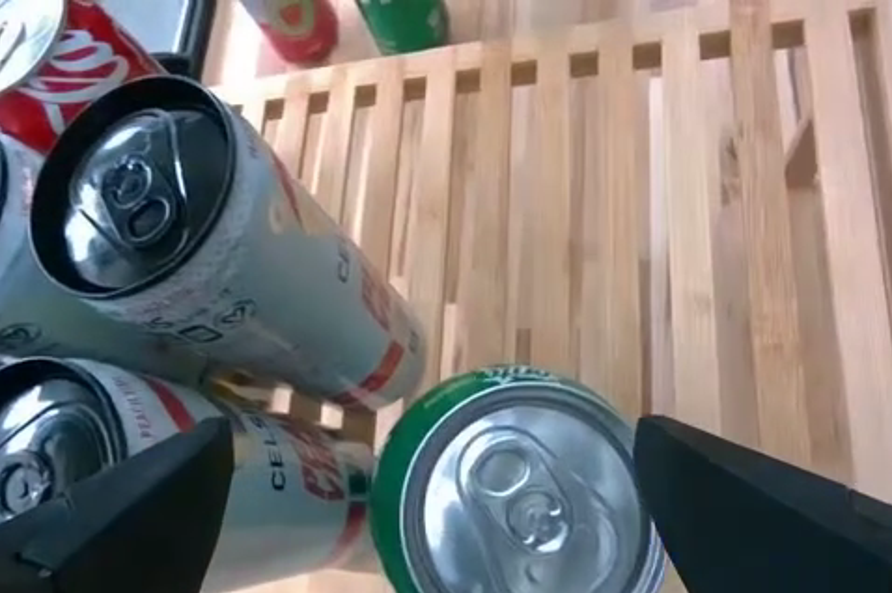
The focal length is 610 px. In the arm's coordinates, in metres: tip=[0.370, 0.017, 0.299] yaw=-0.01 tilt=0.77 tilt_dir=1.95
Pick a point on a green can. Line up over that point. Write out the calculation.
Green can: at (519, 523)
Where the gripper would land: (460, 457)
Offset right in the image ≈ 0.010 m
Offset up in the image ≈ -0.013 m
Image right, in the arm's axes = (cos(yaw), sin(yaw)) = (cos(-0.01), sin(-0.01)) = (1.000, -0.010)
Image up, in the arm's axes = (-sin(yaw), cos(yaw)) = (0.010, 1.000)
Move = offset right × image right + offset up × image up = 0.010 × (1.000, -0.010) + (-0.013) × (0.010, 1.000) = (0.010, -0.013) m
Target = tip + move = (0.370, 0.017) + (0.010, -0.013) = (0.380, 0.004) m
Distance to move = √(0.010² + (-0.013)²) = 0.016 m
Lined up before moving (within 0.02 m)? 0.016 < 0.02, so yes
